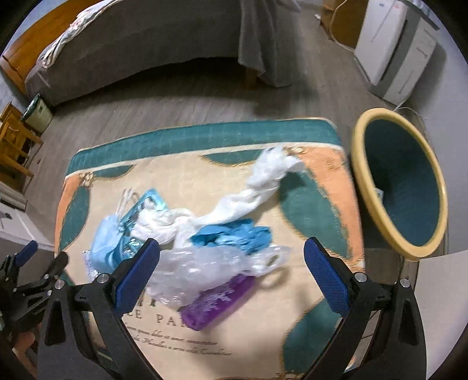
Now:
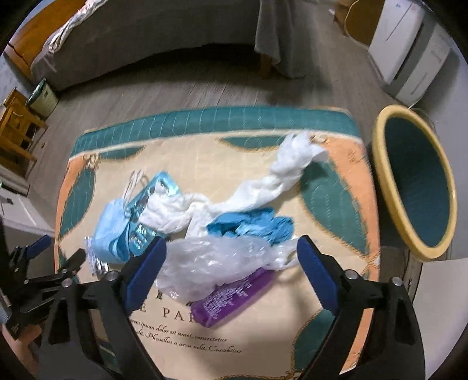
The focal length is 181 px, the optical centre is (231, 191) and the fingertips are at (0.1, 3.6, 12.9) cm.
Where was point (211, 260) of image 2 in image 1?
[192, 268]
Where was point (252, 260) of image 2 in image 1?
[226, 267]
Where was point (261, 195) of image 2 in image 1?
[239, 208]
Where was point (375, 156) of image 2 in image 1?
[355, 161]
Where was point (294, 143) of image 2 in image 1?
[270, 156]
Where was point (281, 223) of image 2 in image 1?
[259, 232]
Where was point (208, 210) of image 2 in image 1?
[192, 223]
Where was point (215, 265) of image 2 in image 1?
[196, 273]
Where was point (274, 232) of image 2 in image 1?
[252, 241]
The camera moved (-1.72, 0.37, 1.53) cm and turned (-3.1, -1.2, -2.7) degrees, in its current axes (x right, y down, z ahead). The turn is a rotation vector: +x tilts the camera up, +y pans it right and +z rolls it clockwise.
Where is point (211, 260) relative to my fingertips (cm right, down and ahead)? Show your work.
In image 1: (192, 268)
Lens distortion: too large to triangulate
Depth ≈ 12.7 cm
Right of the camera ≈ -1.5 cm
Down from the camera ≈ 5.1 cm
Offset = (right, down, depth) − fingertips = (-1.5, 5.1, 12.7) − (0.1, 3.6, 12.9) = (-1.6, 1.5, -0.2) cm
Between the fingers? maybe
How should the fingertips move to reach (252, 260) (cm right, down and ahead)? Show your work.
In image 1: (226, 267)
Lens distortion: too large to triangulate
Depth ≈ 12.1 cm
Right of the camera ≈ 1.5 cm
Down from the camera ≈ 4.9 cm
Offset = (right, down, depth) − fingertips = (1.5, 4.9, 12.1) − (0.1, 3.6, 12.9) = (1.4, 1.3, -0.8) cm
Between the fingers? yes
